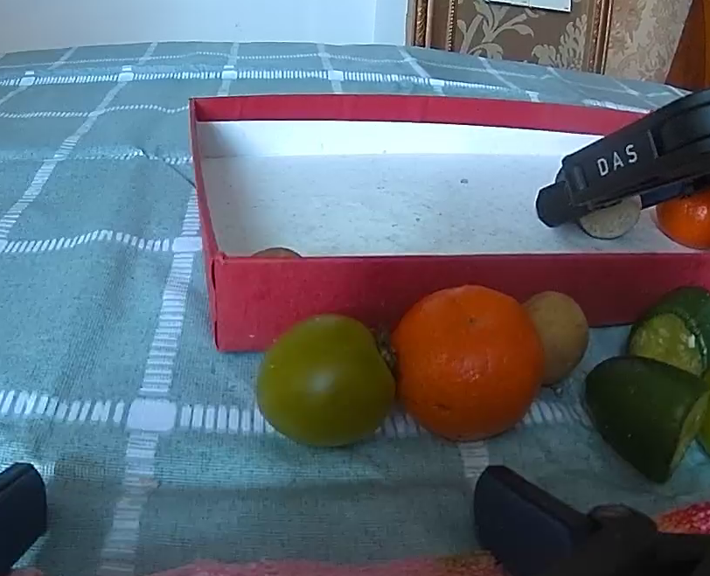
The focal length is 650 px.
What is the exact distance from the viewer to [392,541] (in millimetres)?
145

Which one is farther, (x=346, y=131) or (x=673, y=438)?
(x=346, y=131)

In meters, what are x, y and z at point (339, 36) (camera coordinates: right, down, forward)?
(-0.015, -0.385, 0.948)

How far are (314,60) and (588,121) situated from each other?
0.996ft

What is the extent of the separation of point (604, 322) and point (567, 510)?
138 millimetres

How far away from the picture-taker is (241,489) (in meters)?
0.15

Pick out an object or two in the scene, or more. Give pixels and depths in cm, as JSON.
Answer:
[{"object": "green tomato", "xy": [325, 378], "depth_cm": 15.7}, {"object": "red shallow box", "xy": [352, 289], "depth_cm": 19.5}, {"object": "brown fruit", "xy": [557, 326], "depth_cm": 19.5}]

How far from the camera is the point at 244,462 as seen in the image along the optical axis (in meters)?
0.16

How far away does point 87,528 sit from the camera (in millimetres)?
136

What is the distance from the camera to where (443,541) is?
0.15m

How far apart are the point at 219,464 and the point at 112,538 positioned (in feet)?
0.12

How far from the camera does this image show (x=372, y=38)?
0.97 metres

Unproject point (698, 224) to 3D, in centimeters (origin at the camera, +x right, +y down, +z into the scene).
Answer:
(17.5, -3.3, 29.8)

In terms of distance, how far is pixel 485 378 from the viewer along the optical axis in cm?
16.5

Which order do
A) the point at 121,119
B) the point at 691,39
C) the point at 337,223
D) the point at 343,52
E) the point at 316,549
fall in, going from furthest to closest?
the point at 691,39, the point at 343,52, the point at 121,119, the point at 337,223, the point at 316,549

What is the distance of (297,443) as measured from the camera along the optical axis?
17.1cm

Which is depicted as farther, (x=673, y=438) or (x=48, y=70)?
(x=48, y=70)

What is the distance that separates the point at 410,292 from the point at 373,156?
17.8cm
